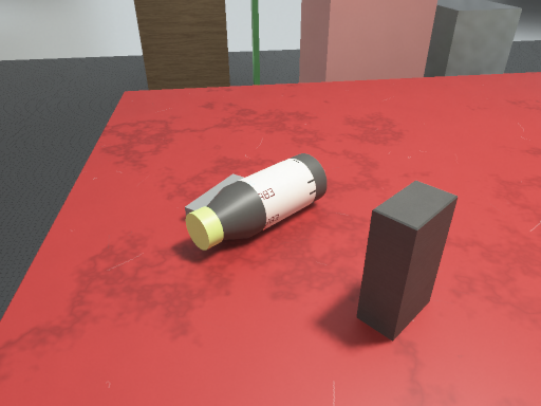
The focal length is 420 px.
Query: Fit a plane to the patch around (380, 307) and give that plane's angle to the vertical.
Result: About 0°.
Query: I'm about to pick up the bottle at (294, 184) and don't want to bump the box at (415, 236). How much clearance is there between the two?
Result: About 3.8in.
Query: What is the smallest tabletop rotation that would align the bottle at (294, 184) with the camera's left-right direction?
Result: About 43°.
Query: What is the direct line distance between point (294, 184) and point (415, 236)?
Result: About 5.7in.
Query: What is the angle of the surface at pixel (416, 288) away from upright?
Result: About 0°.
